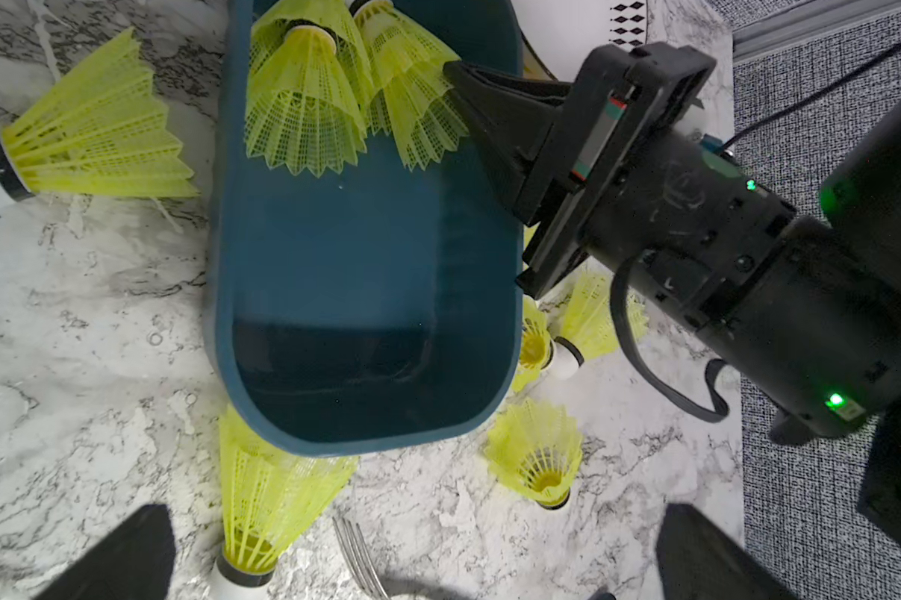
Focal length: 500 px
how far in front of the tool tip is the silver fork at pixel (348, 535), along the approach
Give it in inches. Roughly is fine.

4

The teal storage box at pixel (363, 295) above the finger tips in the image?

yes

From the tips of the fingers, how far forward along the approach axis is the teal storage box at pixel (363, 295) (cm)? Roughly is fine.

18

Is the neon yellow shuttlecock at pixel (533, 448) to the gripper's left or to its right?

right

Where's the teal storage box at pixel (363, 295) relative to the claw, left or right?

left

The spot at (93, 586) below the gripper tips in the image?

yes

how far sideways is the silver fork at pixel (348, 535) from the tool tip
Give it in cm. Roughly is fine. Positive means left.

+3

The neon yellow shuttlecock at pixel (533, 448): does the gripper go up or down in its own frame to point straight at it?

down

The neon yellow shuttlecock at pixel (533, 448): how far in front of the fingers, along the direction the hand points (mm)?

178

